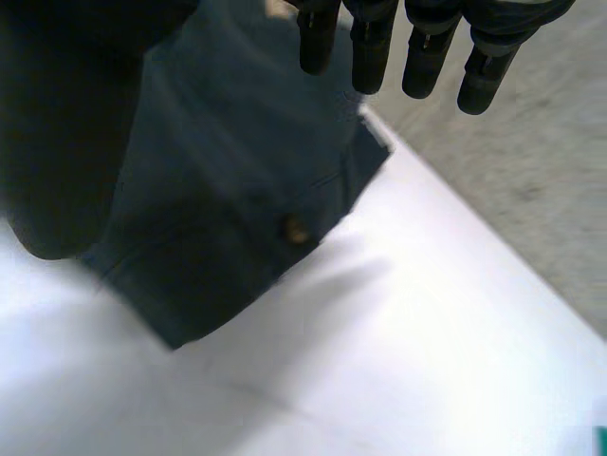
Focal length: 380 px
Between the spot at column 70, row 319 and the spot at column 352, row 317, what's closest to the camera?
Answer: the spot at column 70, row 319
